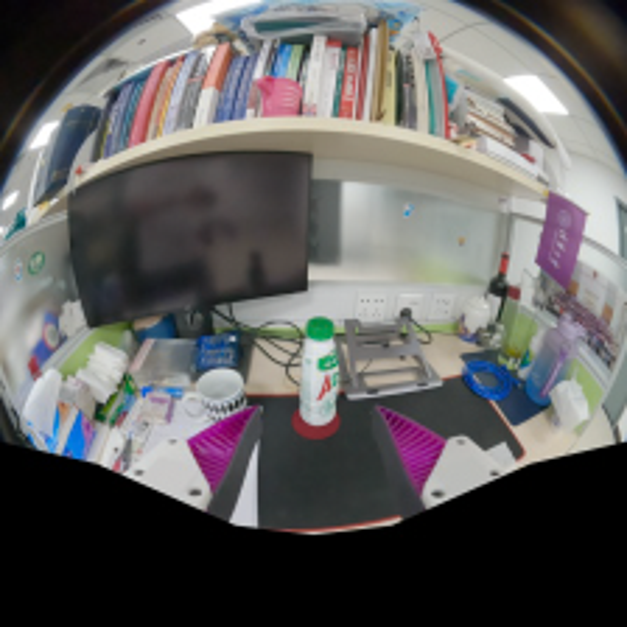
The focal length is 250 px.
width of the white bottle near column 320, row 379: 0.051 m
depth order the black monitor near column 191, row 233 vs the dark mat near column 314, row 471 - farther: the black monitor
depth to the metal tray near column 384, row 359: 0.585 m
